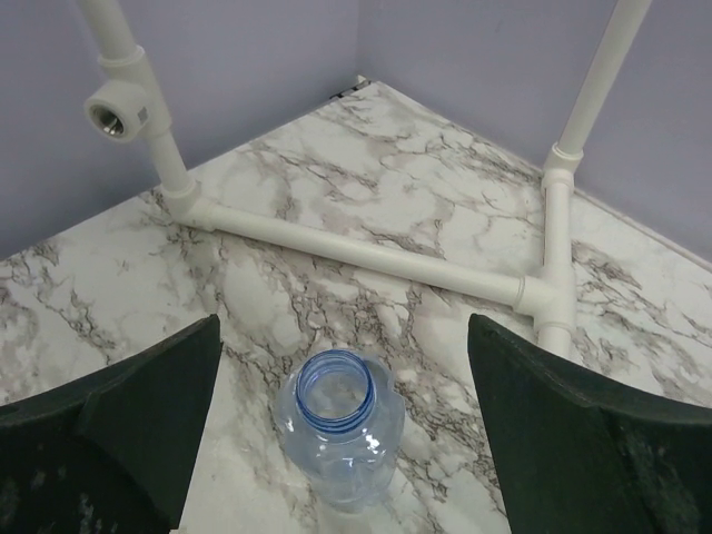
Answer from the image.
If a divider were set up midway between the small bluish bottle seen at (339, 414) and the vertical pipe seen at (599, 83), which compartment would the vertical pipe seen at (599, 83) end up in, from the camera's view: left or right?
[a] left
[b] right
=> b
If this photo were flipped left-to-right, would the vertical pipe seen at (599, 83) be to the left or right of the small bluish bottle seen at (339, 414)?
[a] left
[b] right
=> a
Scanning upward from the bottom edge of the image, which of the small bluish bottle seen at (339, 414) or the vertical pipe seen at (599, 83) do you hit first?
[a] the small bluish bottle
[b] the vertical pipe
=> a
